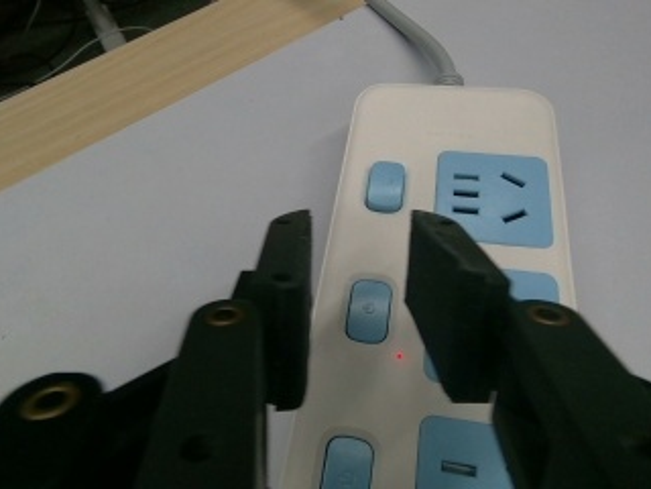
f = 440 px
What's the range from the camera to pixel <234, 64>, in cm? 26.2 centimeters.
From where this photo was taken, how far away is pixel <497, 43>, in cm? 21.7 centimeters.
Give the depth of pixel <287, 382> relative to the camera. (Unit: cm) 8.1 centimeters.
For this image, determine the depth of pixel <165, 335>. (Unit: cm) 15.6 centimeters.
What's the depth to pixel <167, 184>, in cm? 19.2 centimeters.
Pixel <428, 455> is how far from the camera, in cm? 10.3 centimeters.
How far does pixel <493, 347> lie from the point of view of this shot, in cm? 7.8 centimeters.
